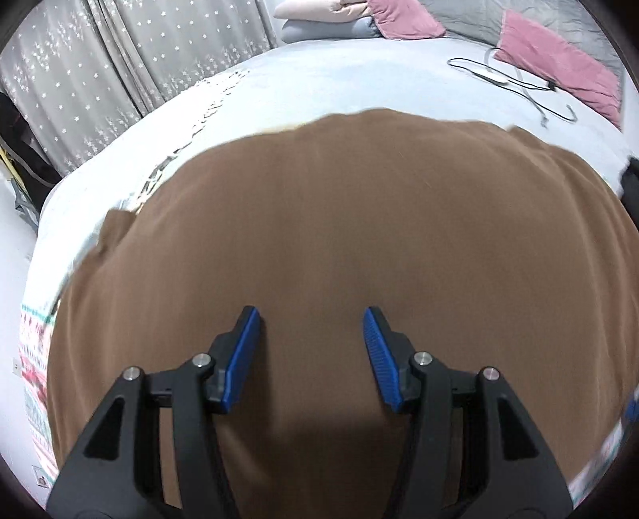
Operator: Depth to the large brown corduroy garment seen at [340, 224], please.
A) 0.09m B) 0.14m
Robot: B
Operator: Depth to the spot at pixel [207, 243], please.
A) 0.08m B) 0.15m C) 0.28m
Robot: B
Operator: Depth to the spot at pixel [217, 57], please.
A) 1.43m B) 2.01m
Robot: A
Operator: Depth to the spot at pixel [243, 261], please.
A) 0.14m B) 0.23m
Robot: A
